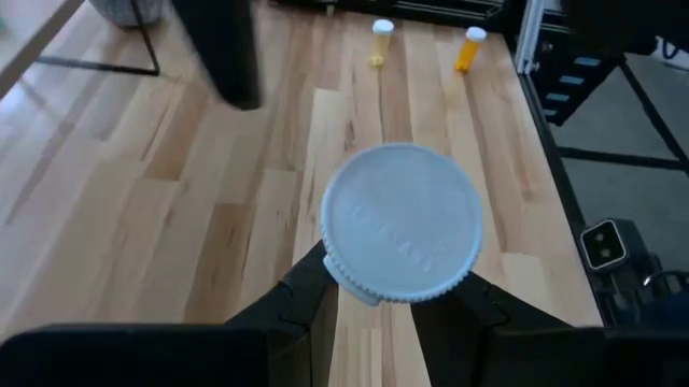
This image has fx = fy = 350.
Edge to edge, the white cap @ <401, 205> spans 3.1 centimetres.
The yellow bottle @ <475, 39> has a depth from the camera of 49.4 centimetres.
